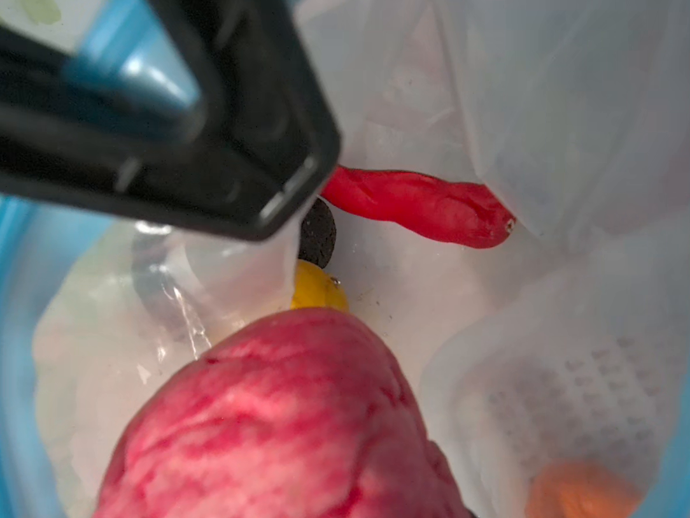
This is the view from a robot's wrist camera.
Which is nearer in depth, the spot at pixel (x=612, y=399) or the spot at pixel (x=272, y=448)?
spot at pixel (x=272, y=448)
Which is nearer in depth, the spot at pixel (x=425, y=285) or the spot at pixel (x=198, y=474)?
spot at pixel (x=198, y=474)
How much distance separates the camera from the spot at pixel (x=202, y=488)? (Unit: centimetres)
5.8
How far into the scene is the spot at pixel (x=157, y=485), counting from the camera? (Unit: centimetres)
5.9
